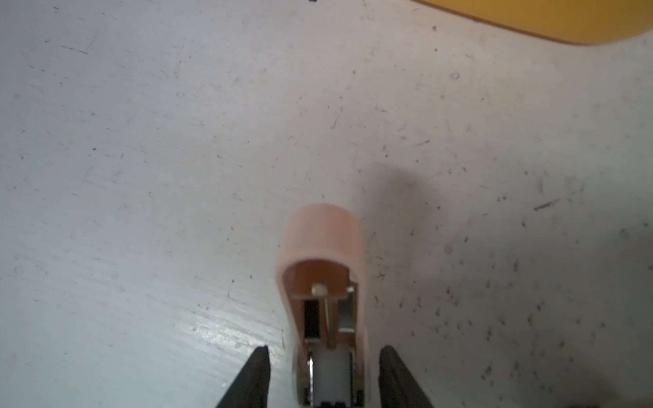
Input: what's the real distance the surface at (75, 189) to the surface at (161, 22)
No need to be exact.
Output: 9 centimeters or so.
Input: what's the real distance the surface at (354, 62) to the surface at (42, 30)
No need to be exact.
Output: 18 centimeters or so.
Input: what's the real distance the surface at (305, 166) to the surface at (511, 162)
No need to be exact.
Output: 9 centimeters or so.
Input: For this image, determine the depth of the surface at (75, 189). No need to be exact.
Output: Looks like 13 centimeters.
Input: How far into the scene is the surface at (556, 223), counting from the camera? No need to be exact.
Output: The depth is 11 centimeters.
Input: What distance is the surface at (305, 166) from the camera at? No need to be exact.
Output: About 12 centimeters.
